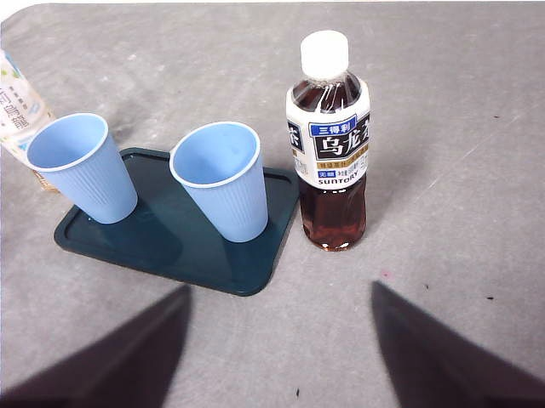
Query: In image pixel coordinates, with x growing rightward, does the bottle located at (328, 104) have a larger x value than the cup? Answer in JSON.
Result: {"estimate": "yes"}
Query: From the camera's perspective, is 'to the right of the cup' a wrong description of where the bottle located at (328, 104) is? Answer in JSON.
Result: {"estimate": "no"}
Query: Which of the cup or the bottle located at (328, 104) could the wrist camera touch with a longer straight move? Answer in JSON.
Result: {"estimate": "the cup"}
